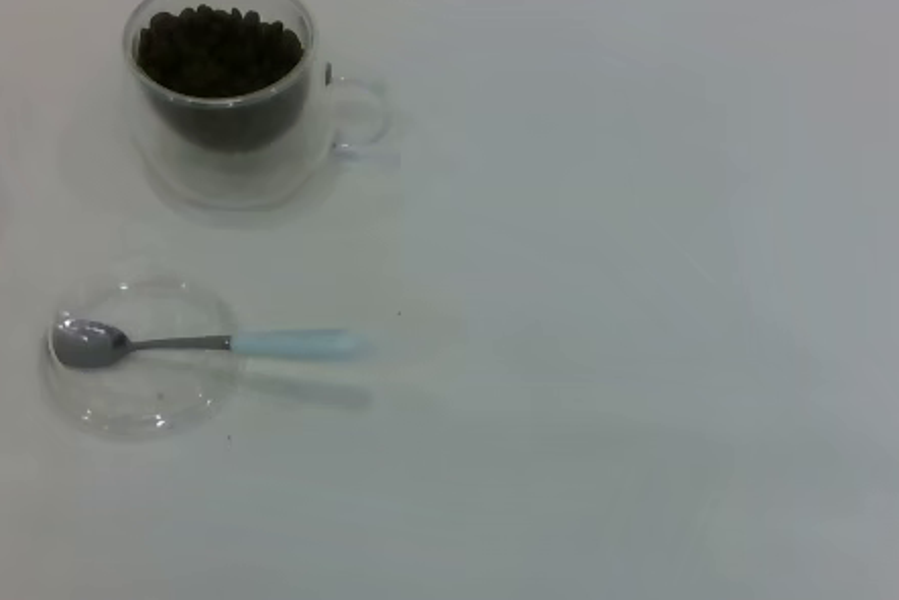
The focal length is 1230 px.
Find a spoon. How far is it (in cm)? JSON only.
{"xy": [84, 344], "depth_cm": 55.6}
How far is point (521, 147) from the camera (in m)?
0.639
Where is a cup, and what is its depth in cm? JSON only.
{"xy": [236, 151], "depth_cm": 58.5}
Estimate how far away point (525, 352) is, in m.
0.572
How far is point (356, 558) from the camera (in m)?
0.514
